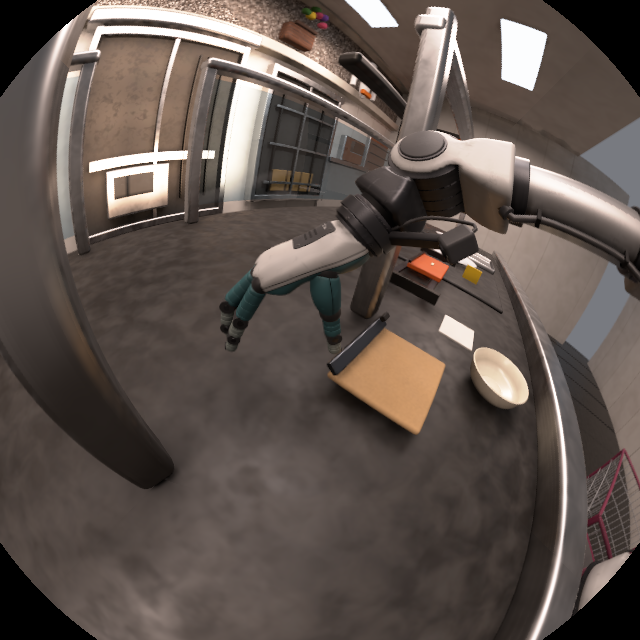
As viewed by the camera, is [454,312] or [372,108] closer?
[454,312]

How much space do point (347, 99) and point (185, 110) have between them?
8.119ft

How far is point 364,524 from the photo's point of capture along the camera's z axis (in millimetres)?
165

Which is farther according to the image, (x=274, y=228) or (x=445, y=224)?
(x=445, y=224)

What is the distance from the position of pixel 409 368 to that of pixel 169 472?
331 millimetres

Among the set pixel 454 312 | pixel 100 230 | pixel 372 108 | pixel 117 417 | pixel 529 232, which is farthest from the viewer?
pixel 529 232

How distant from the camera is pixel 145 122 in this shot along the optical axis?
95.3 centimetres

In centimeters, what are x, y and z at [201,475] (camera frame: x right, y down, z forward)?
(-11.7, 15.3, 17.5)

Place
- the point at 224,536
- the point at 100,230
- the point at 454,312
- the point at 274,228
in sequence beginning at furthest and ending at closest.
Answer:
the point at 100,230
the point at 274,228
the point at 454,312
the point at 224,536

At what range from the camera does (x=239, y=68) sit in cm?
45.7

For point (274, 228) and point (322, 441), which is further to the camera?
point (274, 228)

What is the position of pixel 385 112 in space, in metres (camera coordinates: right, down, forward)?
(1.221, -3.867, 3.046)

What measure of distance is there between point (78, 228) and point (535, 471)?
1215 millimetres

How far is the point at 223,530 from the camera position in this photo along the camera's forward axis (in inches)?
5.41

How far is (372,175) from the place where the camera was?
175mm

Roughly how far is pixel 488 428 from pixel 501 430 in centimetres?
3.3

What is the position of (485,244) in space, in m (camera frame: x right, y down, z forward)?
(3.156, -1.440, 3.545)

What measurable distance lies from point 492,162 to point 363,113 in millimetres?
4268

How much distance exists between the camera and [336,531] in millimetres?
157

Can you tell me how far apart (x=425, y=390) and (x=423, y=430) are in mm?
56

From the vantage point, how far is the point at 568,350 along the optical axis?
9.422 feet

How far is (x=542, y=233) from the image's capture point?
106.43 inches

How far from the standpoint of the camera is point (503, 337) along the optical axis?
0.529 metres
